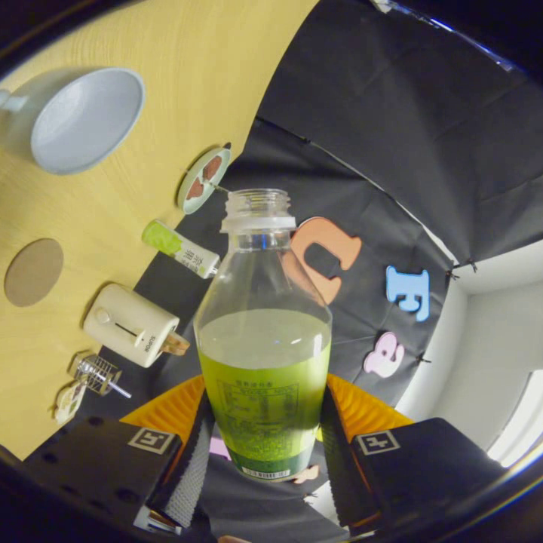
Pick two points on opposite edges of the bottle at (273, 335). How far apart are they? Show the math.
Real size ≈ 6.0 cm
Edge pixels: (195, 335), (330, 335)
Size in the image = 330 - 195 = 135 px
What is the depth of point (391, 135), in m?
0.725
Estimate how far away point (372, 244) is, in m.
1.005
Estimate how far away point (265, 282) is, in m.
0.102
